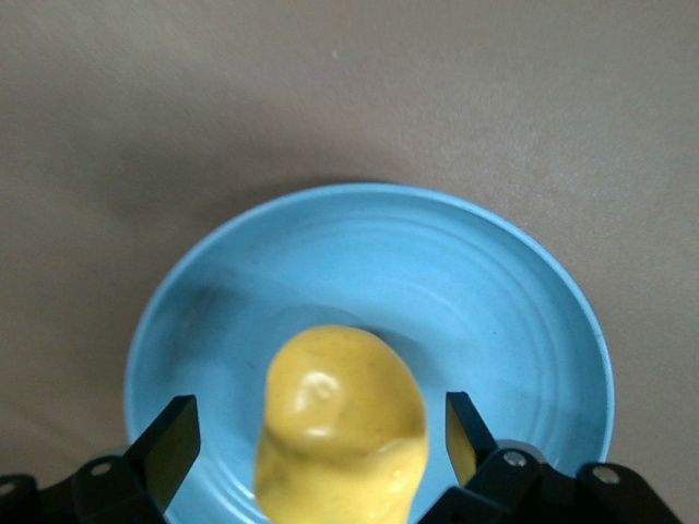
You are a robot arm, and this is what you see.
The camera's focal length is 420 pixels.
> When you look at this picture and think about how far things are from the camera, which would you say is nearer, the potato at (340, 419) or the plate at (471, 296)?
the potato
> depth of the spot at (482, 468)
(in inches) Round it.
4 in
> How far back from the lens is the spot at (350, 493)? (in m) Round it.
0.14 m
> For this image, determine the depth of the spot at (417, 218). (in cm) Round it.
17 cm
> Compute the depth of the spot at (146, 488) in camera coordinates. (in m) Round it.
0.11 m
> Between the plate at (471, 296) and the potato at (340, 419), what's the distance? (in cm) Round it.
7 cm
